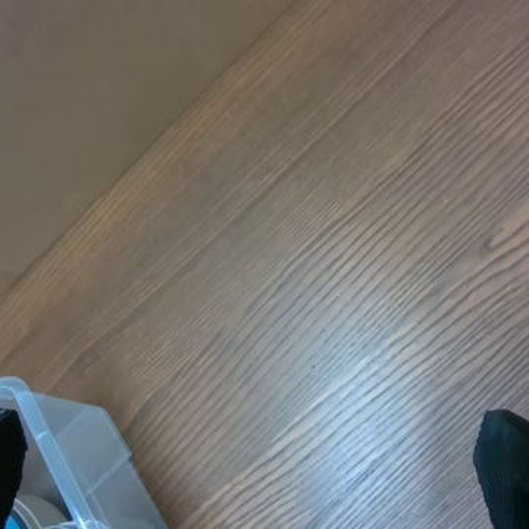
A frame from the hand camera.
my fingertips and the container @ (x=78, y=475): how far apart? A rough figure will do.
0.35 meters.
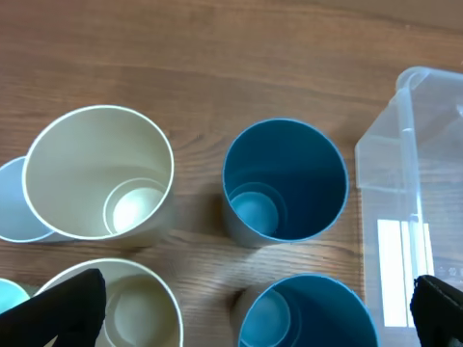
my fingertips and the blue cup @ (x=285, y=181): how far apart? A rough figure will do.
0.24 meters.
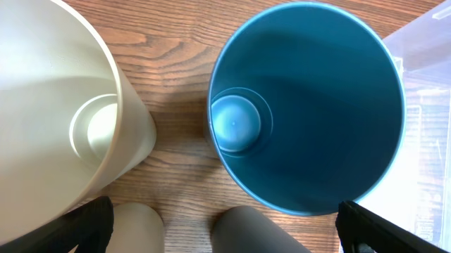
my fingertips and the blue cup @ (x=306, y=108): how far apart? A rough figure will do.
0.11 meters.
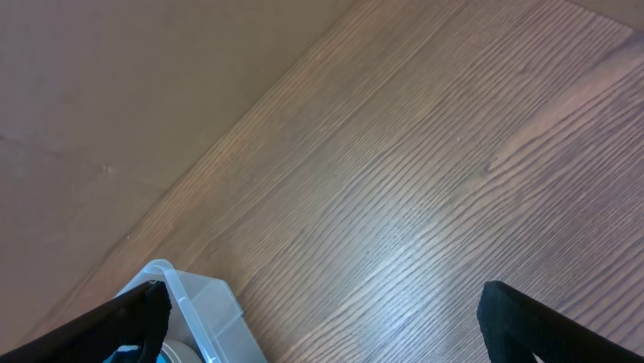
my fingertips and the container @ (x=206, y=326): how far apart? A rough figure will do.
0.35 meters.
